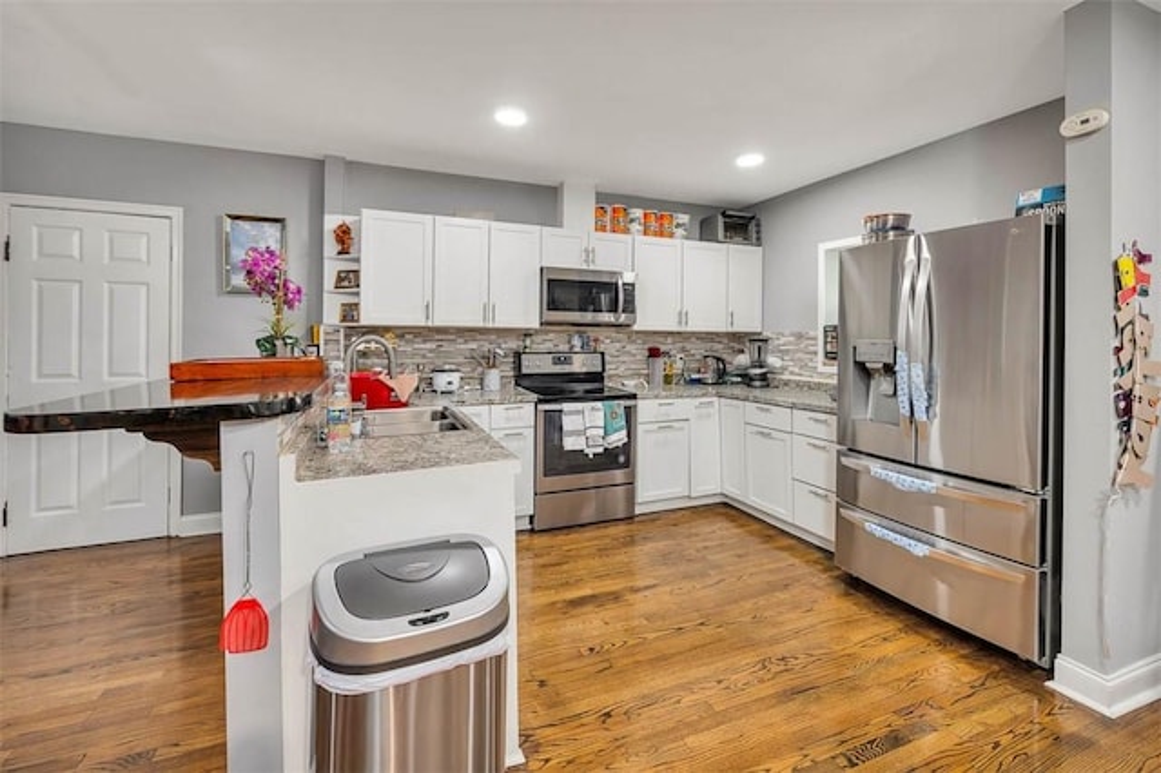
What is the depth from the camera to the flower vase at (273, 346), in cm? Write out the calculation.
Opposite edges: (255, 345), (297, 345)
Real size across the view ≈ 17.6 cm
Size in pixels = 297 − 255 = 42 px
Focal length ≈ 560 px
Depth = focal length × real size ÷ size in pixels = 560 × 17.6 ÷ 42 = 234.7 cm
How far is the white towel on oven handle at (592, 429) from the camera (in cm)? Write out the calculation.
Opposite edges: (593, 402), (595, 454)
Real size across the view ≈ 35.4 cm
Size in pixels = √((595 − 593)² + (454 − 402)²) = 52 px
Depth = focal length × real size ÷ size in pixels = 560 × 35.4 ÷ 52 = 381.2 cm
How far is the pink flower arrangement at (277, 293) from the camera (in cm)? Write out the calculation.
Opposite edges: (247, 250), (288, 333)
Real size across the view ≈ 35.3 cm
Size in pixels = √((288 − 247)² + (333 − 250)²) = 93 px
Depth = focal length × real size ÷ size in pixels = 560 × 35.3 ÷ 93 = 212.6 cm
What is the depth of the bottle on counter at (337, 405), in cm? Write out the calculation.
Opposite edges: (339, 360), (337, 451)
Real size across the view ≈ 27.0 cm
Size in pixels = √((339 − 337)² + (451 − 360)²) = 91 px
Depth = focal length × real size ÷ size in pixels = 560 × 27.0 ÷ 91 = 166.2 cm
